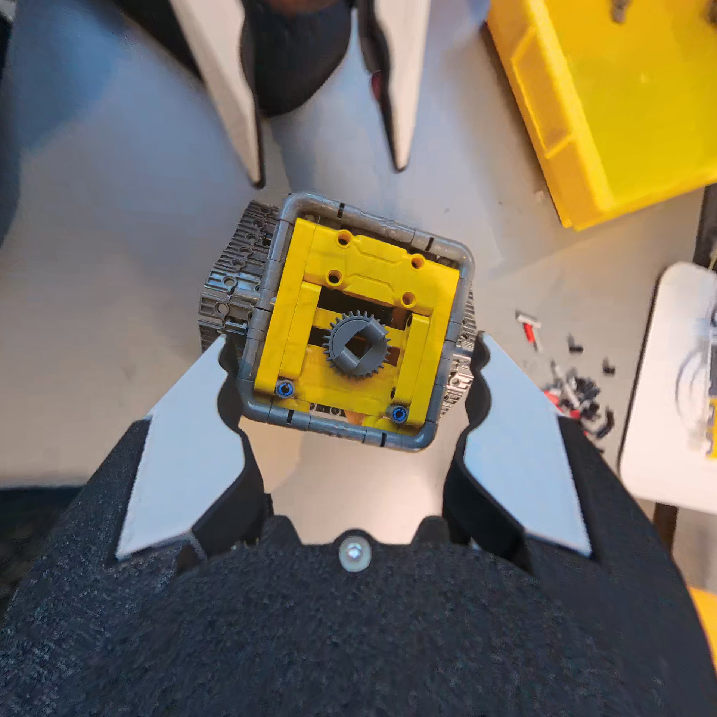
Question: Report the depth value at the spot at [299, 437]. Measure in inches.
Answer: Somewhere near 9.2 inches.

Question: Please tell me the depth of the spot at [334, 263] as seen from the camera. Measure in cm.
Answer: The depth is 12.2 centimetres.

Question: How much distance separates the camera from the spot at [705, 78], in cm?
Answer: The spot at [705, 78] sits about 29.2 centimetres away.

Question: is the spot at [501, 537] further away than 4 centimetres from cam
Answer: yes

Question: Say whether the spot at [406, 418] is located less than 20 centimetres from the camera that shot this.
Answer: yes

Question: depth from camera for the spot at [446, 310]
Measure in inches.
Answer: Looks like 5.1 inches.

